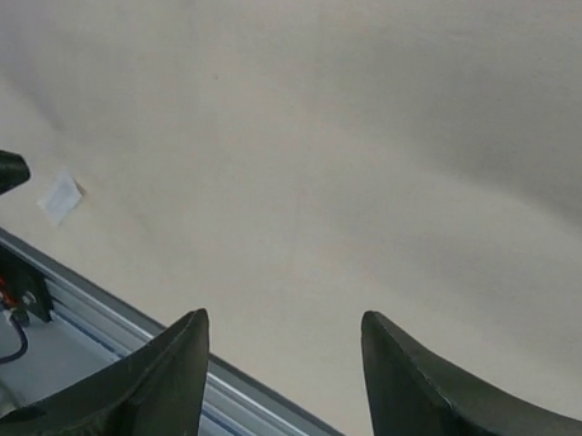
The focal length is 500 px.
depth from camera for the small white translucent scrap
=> I'd estimate 13.6 inches.
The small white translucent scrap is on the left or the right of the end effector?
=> Left for the small white translucent scrap.
